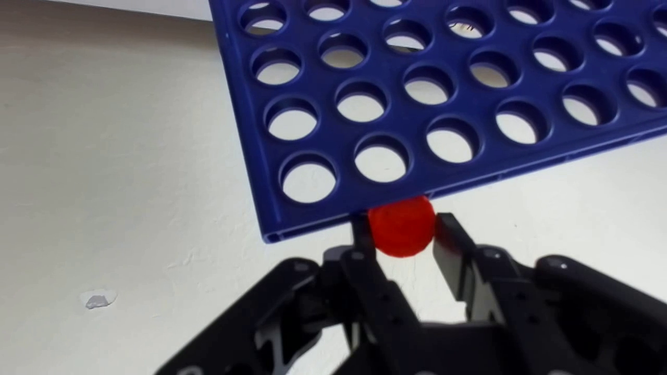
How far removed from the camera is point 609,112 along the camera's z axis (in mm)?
183

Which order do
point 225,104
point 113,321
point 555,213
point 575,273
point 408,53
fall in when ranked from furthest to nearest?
point 555,213, point 225,104, point 113,321, point 408,53, point 575,273

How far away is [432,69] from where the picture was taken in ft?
0.621

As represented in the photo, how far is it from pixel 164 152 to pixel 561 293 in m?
0.301

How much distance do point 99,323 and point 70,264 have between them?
4.5 cm

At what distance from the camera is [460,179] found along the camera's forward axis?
164 mm

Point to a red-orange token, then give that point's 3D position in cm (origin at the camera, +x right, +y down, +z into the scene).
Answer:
(399,229), at (2.6, 1.6, 15.4)

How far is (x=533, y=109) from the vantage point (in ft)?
0.597

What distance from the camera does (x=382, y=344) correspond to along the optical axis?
79 mm

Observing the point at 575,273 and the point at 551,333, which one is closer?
the point at 551,333

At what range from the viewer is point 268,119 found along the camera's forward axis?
0.566 feet

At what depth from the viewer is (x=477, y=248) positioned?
0.131 m

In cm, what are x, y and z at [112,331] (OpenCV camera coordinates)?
(-14.8, 9.5, 25.4)

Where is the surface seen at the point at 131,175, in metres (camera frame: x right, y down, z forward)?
(-0.161, -0.011, 0.301)

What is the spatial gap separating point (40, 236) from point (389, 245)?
0.807ft

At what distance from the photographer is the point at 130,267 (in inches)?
10.81

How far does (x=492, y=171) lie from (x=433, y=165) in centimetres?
2.6

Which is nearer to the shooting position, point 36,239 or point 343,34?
point 343,34
